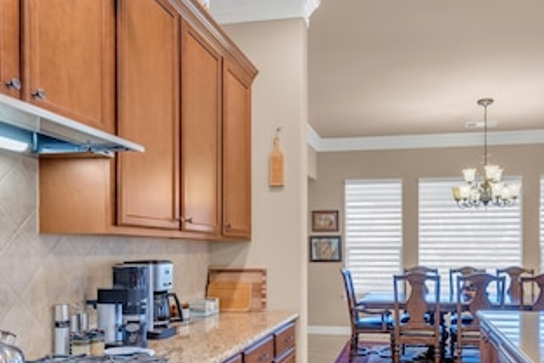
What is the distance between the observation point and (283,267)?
129 inches

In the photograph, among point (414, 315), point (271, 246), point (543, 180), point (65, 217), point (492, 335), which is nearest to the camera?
point (65, 217)

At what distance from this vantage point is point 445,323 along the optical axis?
525 centimetres

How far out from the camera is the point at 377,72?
4.85 metres

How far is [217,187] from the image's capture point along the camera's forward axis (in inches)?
113

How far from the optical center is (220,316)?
118 inches

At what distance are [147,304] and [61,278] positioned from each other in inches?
14.2

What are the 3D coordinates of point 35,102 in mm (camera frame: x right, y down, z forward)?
(-670, -215, 1559)

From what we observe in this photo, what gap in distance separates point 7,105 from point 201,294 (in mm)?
2088

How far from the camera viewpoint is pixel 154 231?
2.20m

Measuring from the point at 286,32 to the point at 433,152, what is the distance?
4.48 metres

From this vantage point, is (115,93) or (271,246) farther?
(271,246)

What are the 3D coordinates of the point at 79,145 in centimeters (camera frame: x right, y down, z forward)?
(-68, -11, 189)

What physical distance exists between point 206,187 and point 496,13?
245 centimetres

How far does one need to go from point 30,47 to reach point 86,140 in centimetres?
36

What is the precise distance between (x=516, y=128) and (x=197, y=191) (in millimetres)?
5714

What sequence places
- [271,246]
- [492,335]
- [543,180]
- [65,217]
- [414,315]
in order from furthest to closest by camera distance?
1. [543,180]
2. [414,315]
3. [271,246]
4. [492,335]
5. [65,217]

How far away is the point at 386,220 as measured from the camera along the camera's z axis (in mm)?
7341

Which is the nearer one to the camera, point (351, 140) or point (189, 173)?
point (189, 173)

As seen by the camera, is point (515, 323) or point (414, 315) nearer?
point (515, 323)

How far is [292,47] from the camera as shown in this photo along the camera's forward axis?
137 inches

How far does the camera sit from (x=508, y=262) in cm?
675

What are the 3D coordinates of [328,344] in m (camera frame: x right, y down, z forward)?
(0.78, 2.23, 6.51)
